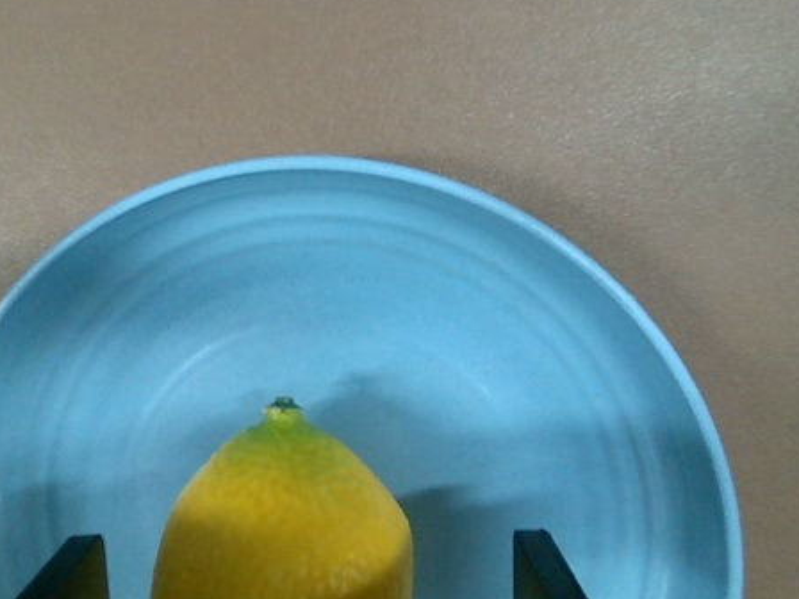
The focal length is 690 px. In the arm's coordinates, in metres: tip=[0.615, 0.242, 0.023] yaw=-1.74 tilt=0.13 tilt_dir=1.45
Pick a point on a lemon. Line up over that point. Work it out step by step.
Lemon: pixel (282, 573)
Spot straight below the gripper: (311, 541)
Gap right in the image: about 0.000 m
Gap up in the image: about 0.009 m (measured in the arm's xy plane; from this camera angle, the point appears below the landing spot)
Image right, in the arm's axes = (cos(yaw), sin(yaw)) = (cos(-1.74), sin(-1.74)) = (-0.168, -0.986)
Image up, in the arm's axes = (-sin(yaw), cos(yaw)) = (0.986, -0.168)
Move = gap right * image right + gap up * image up = 0.000 * (-0.168, -0.986) + 0.009 * (0.986, -0.168) = (0.009, -0.002) m
New position = tip + move = (0.615, 0.242) + (0.009, -0.002) = (0.624, 0.240) m
Distance to move = sqrt(0.009^2 + (-0.002)^2) = 0.009 m
Already lined up (within 0.02 m)? 0.009 < 0.02, so yes
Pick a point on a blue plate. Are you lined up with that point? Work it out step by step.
Blue plate: pixel (106, 341)
Spot straight below the gripper: (311, 541)
Gap right in the image: about -0.058 m
Gap up in the image: about 0.044 m
Image right, in the arm's axes = (cos(yaw), sin(yaw)) = (cos(-1.74), sin(-1.74)) = (-0.168, -0.986)
Image up, in the arm's axes = (-sin(yaw), cos(yaw)) = (0.986, -0.168)
Move = gap right * image right + gap up * image up = -0.058 * (-0.168, -0.986) + 0.044 * (0.986, -0.168) = (0.053, 0.050) m
New position = tip + move = (0.615, 0.242) + (0.053, 0.050) = (0.668, 0.292) m
Distance to move = sqrt(0.053^2 + 0.050^2) = 0.073 m
Lined up (within 0.02 m)? 0.073 >= 0.02, so no
